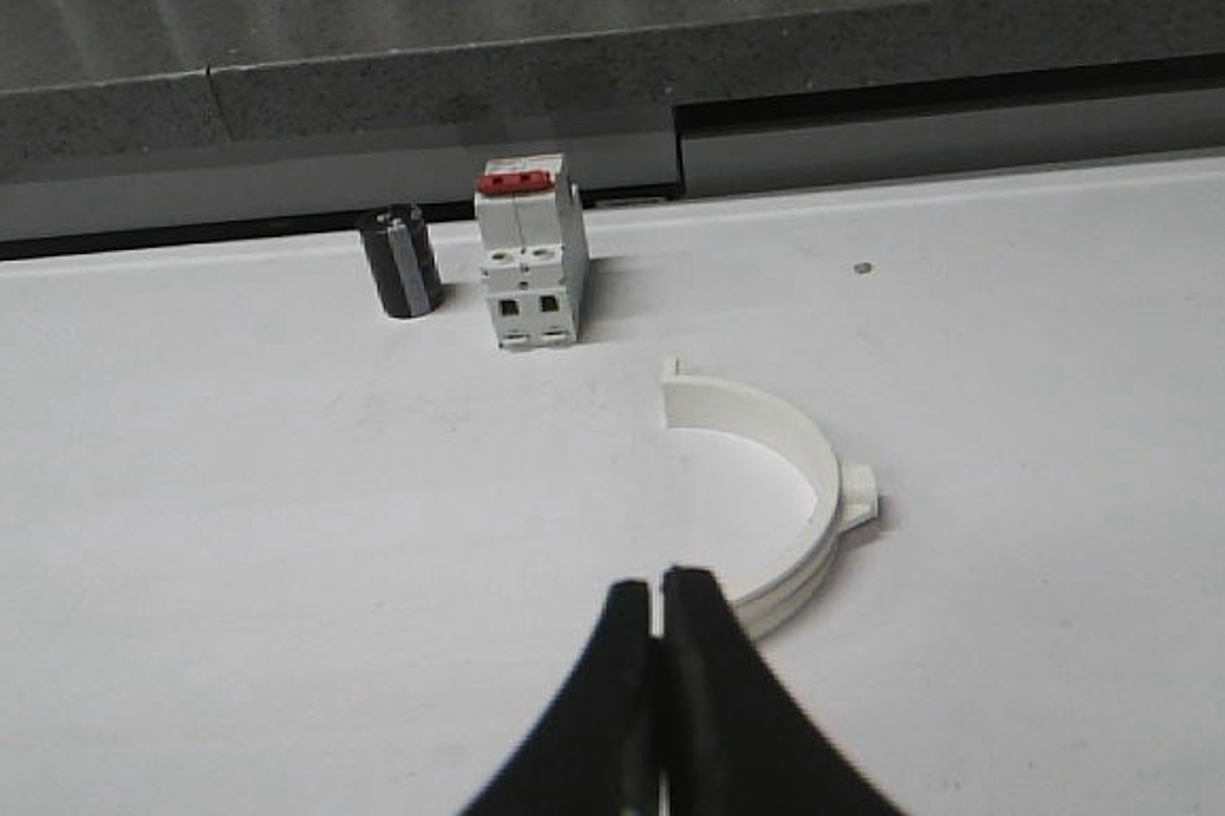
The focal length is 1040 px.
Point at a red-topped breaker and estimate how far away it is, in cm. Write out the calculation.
Position in the image: (533, 253)
Endpoints: (524, 157), (543, 347)
Size in pixels = √((543 - 524)² + (347 - 157)²) = 191 px
Real size ≈ 8.3 cm
Depth = focal length × real size / size in pixels = 1040 × 8.3 / 191 = 45.2 cm
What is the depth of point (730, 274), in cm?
49.3
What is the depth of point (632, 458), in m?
0.387
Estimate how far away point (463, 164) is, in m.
0.569
